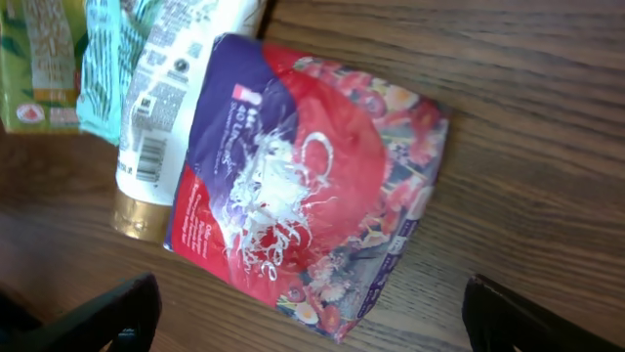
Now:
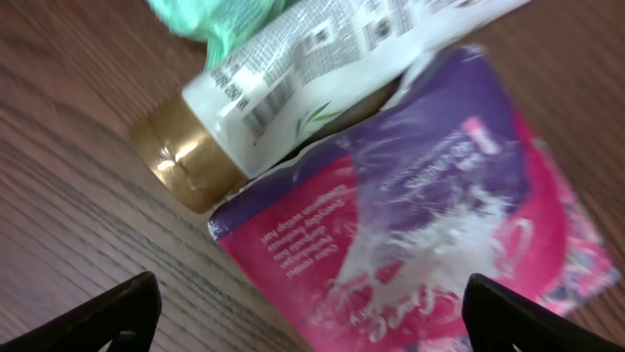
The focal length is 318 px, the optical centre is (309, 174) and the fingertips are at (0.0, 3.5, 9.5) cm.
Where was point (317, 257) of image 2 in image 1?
[206, 238]
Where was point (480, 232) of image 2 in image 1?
[280, 165]
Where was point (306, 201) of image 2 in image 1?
[185, 206]
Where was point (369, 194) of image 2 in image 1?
[210, 180]
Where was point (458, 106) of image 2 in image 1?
[225, 84]
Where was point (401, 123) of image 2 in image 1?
[201, 122]
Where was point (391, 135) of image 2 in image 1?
[202, 134]
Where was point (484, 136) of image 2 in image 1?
[249, 93]
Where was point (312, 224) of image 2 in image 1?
[193, 218]
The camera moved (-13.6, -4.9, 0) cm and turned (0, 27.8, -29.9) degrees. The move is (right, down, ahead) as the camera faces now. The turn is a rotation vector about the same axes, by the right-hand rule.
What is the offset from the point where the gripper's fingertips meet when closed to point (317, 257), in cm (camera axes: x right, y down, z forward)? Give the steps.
Same point in image 1: (206, 238)
Lens distortion: small
Corrected for the turn = (206, 238) rotated by (0, -27.8, 29.9) degrees = (-39, 129)
Shift in x = -39 - 317 = -356 px
Pixels from centre = -39 - 309 = -348 px
Depth = (focal length * move right - pixels from centre * move ahead) / shift = (318 * (-13.6) - (-348) * 0) / (-356) = (-4324.8 - 0) / (-356) = -4324.8 / (-356) = 12.1 cm
Right of the camera = (x - centre x) * depth / focal length = (317 - 309) * 12.1 / 318 = 0.3 cm
Down from the camera = (y - centre y) * depth / focal length = (257 - 174) * 12.1 / 318 = 3.2 cm
Offset = (right, down, depth) - fingertips = (0.3, 3.2, 12.1) - (0.0, 3.5, 9.5) = (0.3, -0.3, 2.6) cm
Is that point where the fingertips would close? no
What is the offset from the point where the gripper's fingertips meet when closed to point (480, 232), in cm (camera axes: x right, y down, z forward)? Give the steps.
Same point in image 1: (280, 165)
Lens distortion: small
Corrected for the turn = (280, 165) rotated by (0, -27.8, 29.9) degrees = (122, 103)
Shift in x = 122 - 480 = -358 px
Pixels from centre = 122 - 309 = -187 px
Depth = (focal length * move right - pixels from centre * move ahead) / shift = (318 * (-13.6) - (-187) * 0) / (-358) = (-4324.8 - 0) / (-358) = -4324.8 / (-358) = 12.1 cm
Right of the camera = (x - centre x) * depth / focal length = (480 - 309) * 12.1 / 318 = 6.5 cm
Down from the camera = (y - centre y) * depth / focal length = (232 - 174) * 12.1 / 318 = 2.2 cm
Offset = (right, down, depth) - fingertips = (6.5, 2.2, 12.1) - (0.0, 3.5, 9.5) = (6.5, -1.3, 2.6) cm
Is that point where the fingertips would close? no
